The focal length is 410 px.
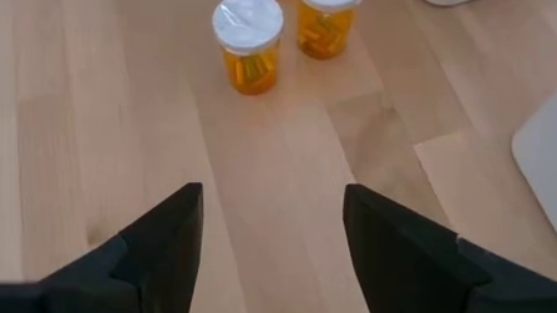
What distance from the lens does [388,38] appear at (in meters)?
0.323

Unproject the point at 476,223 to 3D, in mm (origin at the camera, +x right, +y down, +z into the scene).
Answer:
(124, 42, 269)

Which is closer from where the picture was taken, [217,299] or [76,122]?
[217,299]

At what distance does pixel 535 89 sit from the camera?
12.02 inches

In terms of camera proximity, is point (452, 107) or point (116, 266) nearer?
point (116, 266)

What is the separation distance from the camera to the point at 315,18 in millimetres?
272

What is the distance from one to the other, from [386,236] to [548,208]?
9.32 inches

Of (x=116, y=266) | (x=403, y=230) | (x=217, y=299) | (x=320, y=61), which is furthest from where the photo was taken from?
(x=320, y=61)

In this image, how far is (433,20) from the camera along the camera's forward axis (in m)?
0.329

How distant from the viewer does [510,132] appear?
0.293 meters

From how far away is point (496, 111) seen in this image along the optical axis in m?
0.299

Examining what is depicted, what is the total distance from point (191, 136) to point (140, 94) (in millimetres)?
56

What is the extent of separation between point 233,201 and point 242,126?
2.21 inches

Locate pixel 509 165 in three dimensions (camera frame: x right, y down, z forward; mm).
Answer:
(152, 5, 284)

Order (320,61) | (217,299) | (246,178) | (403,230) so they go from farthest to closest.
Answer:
(320,61) > (246,178) > (217,299) > (403,230)

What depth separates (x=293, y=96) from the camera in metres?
0.304

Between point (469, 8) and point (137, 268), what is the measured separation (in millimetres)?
350

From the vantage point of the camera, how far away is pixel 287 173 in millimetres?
281

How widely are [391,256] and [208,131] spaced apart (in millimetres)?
224

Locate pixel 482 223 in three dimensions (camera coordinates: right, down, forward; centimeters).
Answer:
(12.8, 4.2, 26.9)

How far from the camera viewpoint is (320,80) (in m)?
0.309

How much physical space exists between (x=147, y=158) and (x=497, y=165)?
24.0 centimetres

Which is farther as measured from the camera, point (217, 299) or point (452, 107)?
point (452, 107)
